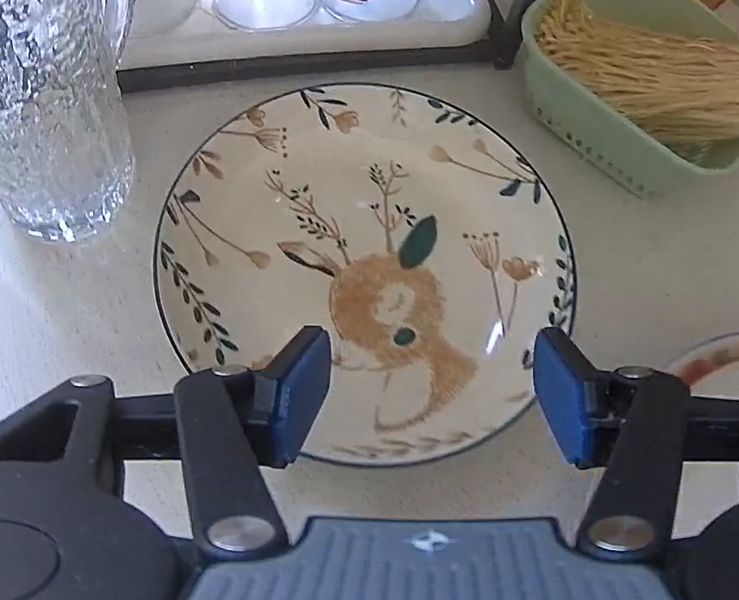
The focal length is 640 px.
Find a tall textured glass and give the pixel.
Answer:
(13, 56)

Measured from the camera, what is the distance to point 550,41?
1.013 ft

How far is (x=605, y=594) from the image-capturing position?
0.054m

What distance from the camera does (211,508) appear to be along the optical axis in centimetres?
7.0

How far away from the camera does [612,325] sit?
1.005 ft

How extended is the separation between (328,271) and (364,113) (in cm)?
8.4

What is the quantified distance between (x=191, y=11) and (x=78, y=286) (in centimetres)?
16.5

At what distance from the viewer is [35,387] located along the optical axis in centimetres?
26.0

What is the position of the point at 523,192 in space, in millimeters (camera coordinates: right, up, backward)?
(74, 51, -302)

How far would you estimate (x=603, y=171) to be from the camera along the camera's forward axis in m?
0.341

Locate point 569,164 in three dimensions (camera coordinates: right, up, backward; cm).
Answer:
(11.1, 7.4, -34.1)

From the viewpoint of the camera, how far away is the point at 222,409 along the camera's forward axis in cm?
9.2

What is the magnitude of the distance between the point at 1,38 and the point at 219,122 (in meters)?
0.158

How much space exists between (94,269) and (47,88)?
101 millimetres

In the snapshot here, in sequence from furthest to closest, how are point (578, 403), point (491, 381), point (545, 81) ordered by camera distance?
point (545, 81) → point (491, 381) → point (578, 403)

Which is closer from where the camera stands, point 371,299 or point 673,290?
point 371,299

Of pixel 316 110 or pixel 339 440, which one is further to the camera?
pixel 316 110

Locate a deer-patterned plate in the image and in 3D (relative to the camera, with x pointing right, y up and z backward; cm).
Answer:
(366, 254), at (-0.1, 2.1, -29.8)

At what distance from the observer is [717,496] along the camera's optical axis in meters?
0.271
